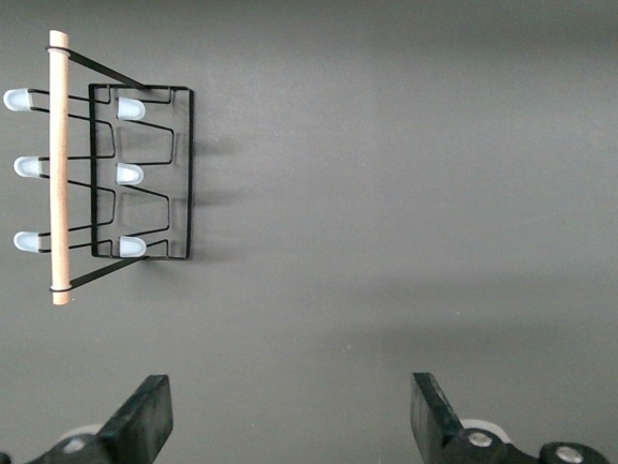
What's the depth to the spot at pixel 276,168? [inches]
Approx. 22 inches
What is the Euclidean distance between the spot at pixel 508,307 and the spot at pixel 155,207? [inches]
Approx. 20 inches
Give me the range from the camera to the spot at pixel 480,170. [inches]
Approx. 21 inches
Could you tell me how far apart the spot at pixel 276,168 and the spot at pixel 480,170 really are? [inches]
Approx. 11 inches
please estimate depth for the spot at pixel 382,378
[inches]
Approx. 23 inches
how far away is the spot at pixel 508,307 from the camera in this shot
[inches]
Approx. 22 inches
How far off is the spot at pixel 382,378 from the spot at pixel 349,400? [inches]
Approx. 2 inches
